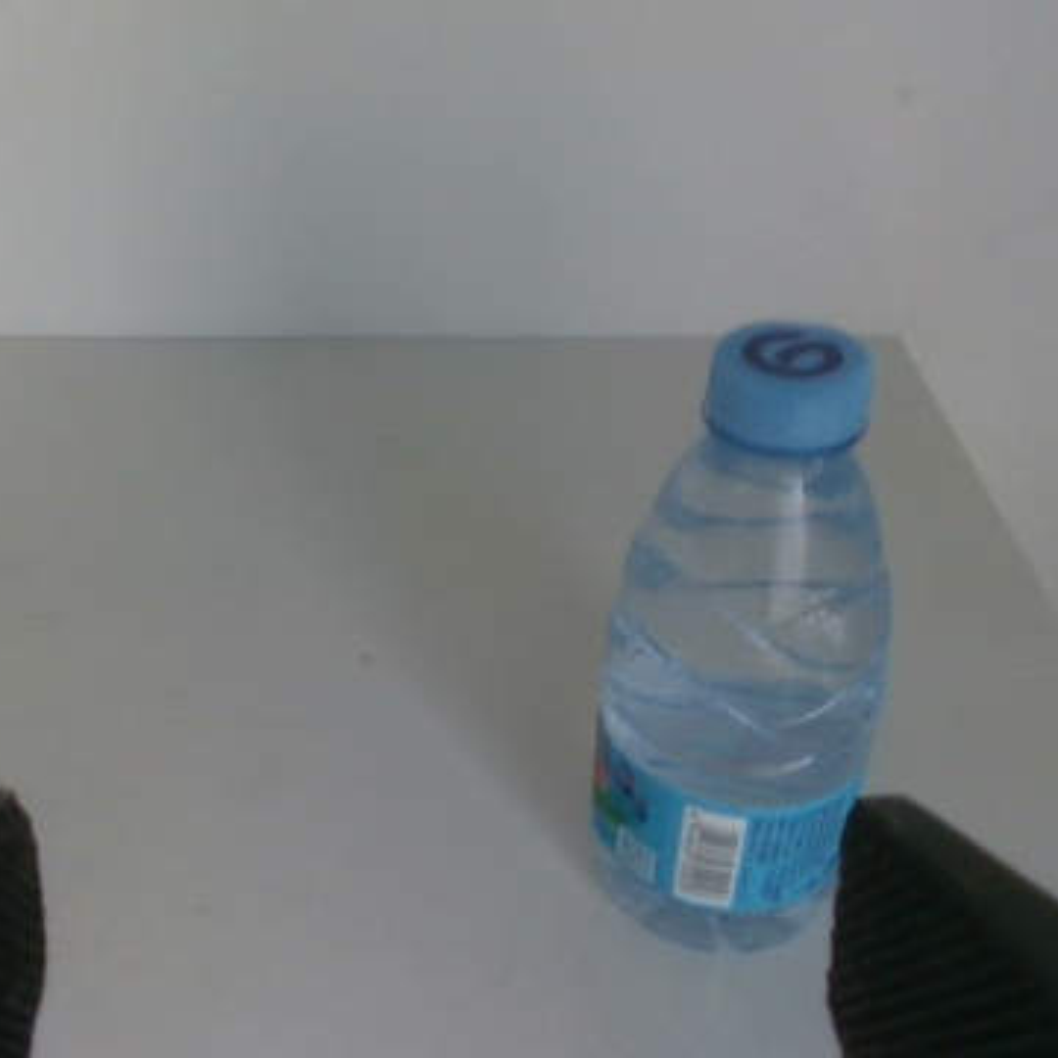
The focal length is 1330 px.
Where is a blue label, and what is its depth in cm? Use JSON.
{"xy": [745, 862], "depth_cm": 31.2}
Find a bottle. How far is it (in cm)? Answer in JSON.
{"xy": [750, 615], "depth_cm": 28.5}
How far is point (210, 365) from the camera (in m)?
0.58
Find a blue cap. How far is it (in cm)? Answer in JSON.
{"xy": [792, 371], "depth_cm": 25.2}
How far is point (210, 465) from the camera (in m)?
0.52
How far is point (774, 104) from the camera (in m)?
0.56
